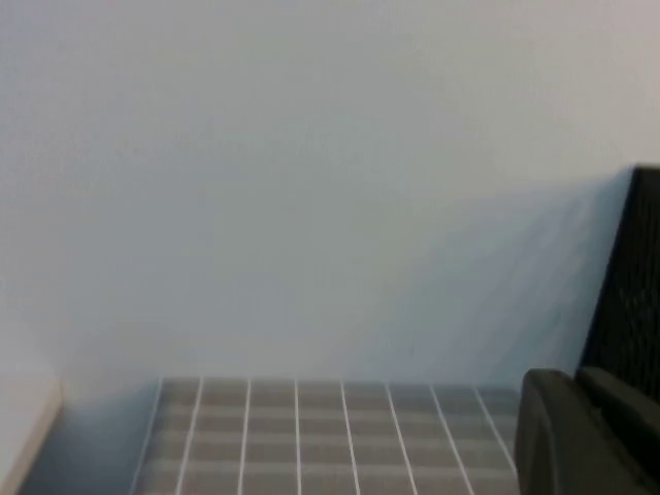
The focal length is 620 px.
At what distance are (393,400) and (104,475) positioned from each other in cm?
32.4

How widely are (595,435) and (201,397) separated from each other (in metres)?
0.57

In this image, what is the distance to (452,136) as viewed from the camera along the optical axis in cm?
55.7

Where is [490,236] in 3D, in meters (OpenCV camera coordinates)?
(0.157, -0.018, 0.598)

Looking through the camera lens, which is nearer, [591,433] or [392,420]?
[591,433]

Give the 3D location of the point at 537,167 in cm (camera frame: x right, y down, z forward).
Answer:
(19.5, -8.1, 57.8)

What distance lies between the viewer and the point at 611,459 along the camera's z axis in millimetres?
79

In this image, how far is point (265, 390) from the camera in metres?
0.64

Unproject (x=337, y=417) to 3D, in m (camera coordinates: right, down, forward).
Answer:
(0.011, 0.157, 0.605)

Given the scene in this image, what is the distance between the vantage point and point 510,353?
0.65m

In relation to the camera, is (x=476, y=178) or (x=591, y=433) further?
(x=476, y=178)

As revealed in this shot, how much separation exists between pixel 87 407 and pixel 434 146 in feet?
1.42

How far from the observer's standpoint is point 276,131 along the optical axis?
0.54 m

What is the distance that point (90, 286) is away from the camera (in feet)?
1.92

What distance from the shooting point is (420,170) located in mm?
566

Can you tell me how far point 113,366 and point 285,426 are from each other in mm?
183

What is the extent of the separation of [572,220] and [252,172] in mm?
307

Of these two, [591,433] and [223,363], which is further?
[223,363]

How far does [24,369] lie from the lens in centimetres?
61.6

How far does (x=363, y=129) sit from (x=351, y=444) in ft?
0.93

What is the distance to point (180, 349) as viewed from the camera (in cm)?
62.1
